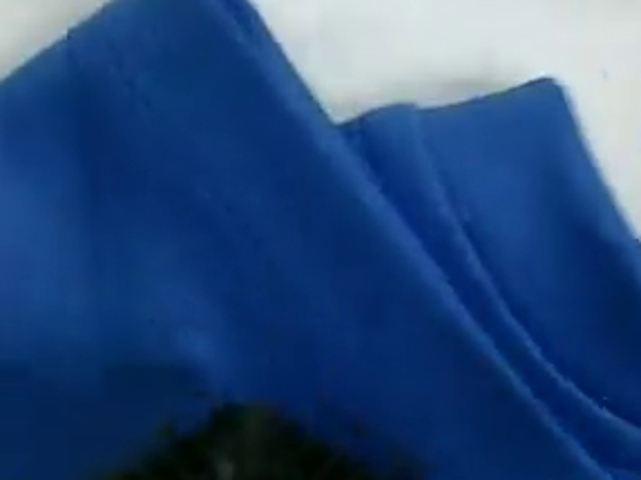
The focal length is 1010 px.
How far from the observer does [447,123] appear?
5.47 inches

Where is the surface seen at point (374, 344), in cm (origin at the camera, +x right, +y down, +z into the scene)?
(0.7, 1.5, 13.9)

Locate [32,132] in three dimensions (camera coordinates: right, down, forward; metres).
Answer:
(-0.039, -0.015, 0.138)

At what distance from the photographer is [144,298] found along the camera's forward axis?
0.458 ft

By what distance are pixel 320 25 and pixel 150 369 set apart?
0.177 feet

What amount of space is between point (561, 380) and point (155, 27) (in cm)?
7.3

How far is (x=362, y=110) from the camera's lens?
0.477 feet

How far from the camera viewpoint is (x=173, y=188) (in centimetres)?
13.8

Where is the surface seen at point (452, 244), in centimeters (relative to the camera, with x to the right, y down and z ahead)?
(1.8, 0.1, 13.7)

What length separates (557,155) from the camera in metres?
0.139

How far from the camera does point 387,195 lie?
138mm

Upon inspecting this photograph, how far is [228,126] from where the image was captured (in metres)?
0.135

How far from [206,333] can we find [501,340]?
1.61 inches

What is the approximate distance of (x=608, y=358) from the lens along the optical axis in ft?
0.464

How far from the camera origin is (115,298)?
0.140 m

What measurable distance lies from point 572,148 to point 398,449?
48 mm

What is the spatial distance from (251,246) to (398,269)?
20mm
